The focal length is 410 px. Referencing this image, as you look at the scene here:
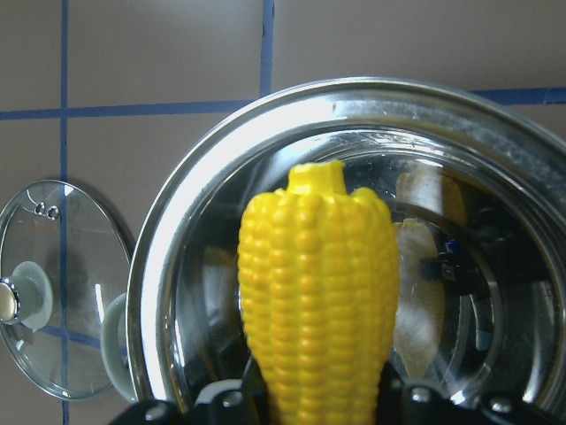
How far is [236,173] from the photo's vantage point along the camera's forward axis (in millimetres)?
209

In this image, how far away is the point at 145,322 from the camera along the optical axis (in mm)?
221

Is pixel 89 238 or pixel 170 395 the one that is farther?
pixel 89 238

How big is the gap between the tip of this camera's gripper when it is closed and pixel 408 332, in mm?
125

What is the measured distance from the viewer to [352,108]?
0.570ft

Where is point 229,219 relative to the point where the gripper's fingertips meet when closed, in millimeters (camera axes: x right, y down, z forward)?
(-44, -55, 75)

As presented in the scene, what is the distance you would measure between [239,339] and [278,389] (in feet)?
0.449

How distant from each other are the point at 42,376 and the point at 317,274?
0.482m

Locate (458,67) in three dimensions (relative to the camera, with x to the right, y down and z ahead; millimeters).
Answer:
(115, -96, 270)

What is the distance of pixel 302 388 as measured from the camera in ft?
0.406

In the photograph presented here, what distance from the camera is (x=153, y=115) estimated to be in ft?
1.250

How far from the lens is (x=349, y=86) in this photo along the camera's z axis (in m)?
0.172

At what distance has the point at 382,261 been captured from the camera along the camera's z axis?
0.418ft

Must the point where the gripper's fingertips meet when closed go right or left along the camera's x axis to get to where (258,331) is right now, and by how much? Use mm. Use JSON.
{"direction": "left", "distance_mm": 20}

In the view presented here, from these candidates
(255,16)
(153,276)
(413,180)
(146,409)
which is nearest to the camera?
(146,409)

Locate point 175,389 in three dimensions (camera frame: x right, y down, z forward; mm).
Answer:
(-59, 96, 224)

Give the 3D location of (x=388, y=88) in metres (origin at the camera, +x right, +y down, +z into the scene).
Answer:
(0.042, -0.051, 0.165)

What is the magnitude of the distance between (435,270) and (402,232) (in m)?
0.030

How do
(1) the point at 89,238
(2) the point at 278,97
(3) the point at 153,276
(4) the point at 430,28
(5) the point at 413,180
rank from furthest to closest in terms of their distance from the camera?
(1) the point at 89,238, (4) the point at 430,28, (5) the point at 413,180, (3) the point at 153,276, (2) the point at 278,97

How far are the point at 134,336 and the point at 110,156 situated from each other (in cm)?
24.0

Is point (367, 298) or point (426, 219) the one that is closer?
point (367, 298)

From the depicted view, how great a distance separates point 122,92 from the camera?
1.295ft

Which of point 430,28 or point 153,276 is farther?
point 430,28

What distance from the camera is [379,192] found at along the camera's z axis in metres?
0.256

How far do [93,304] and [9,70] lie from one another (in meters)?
0.284

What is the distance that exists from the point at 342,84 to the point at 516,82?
0.150 metres

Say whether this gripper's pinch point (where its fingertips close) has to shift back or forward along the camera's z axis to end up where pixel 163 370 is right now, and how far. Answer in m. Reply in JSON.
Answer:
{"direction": "forward", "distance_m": 0.062}
